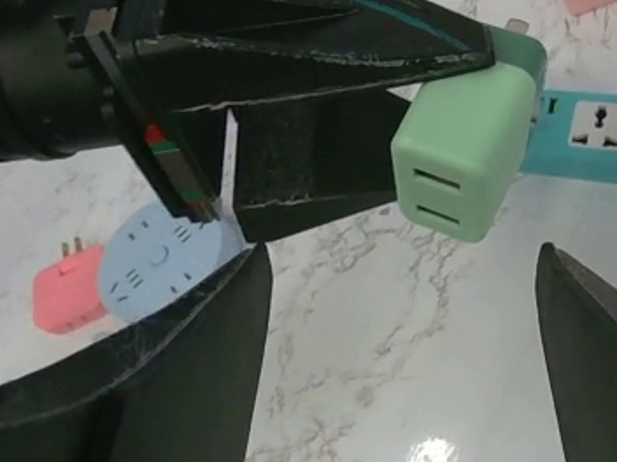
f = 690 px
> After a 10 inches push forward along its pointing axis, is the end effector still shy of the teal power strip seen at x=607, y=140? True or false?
False.
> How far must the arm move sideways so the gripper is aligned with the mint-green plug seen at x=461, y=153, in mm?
14 millimetres to the right, more or less.
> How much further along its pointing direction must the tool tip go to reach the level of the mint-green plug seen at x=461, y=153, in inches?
1.0 inches ahead.
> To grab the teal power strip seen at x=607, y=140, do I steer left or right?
Right, that's it.
